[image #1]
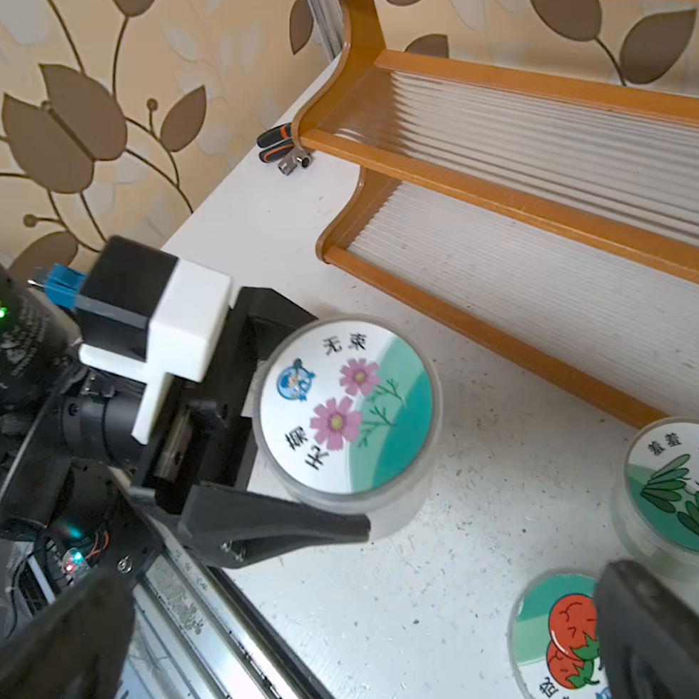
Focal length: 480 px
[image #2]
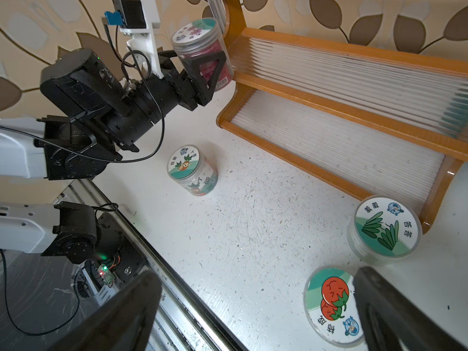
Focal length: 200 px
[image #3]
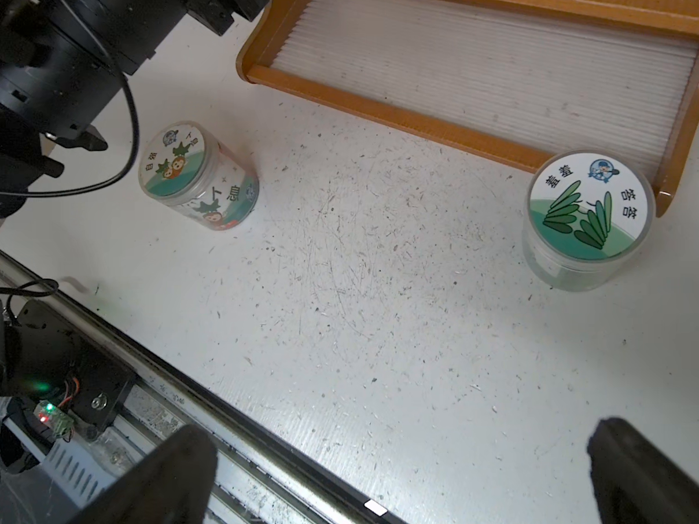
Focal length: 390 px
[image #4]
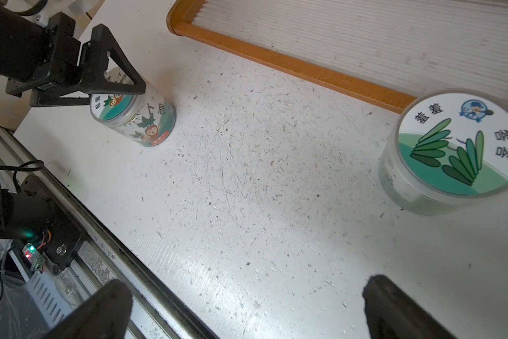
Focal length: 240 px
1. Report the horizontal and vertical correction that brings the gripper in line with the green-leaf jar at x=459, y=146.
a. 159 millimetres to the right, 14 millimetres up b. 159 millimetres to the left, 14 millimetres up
a
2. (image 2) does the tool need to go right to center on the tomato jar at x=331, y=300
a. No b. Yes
b
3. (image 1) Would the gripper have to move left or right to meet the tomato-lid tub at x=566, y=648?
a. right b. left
a
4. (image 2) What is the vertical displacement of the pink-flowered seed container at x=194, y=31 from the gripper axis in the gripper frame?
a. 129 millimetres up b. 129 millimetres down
a
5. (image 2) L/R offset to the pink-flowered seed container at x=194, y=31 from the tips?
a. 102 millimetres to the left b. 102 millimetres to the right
a
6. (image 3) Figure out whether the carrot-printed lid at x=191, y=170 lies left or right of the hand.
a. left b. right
a
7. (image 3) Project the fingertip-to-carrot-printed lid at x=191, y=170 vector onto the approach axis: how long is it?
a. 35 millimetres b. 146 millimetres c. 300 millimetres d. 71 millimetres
c
